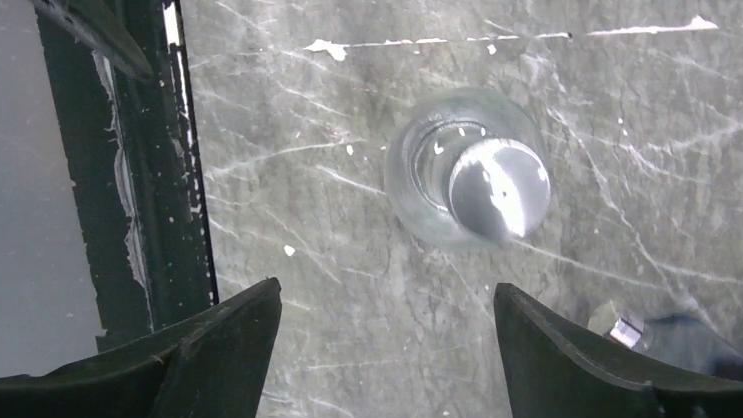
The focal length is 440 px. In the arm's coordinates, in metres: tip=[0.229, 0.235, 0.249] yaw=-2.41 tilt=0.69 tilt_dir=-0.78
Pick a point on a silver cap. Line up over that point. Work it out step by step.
Silver cap: pixel (498, 194)
Going straight down, the gripper lands at: (410, 211)
Offset right in the image ≈ 0.036 m
Offset up in the image ≈ 0.035 m
Image right, in the arm's axes = (cos(yaw), sin(yaw)) = (cos(-2.41), sin(-2.41)) = (-0.744, -0.668)
Image up, in the arm's axes = (-sin(yaw), cos(yaw)) = (0.668, -0.744)
Move = offset right * image right + offset up * image up = 0.036 * (-0.744, -0.668) + 0.035 * (0.668, -0.744) = (-0.003, -0.050) m
Goal = tip + move = (0.229, 0.235) + (-0.003, -0.050) = (0.226, 0.185) m
Distance to move = sqrt((-0.003)^2 + (-0.050)^2) = 0.050 m
Already lined up (within 0.02 m)? 0.050 >= 0.02, so no
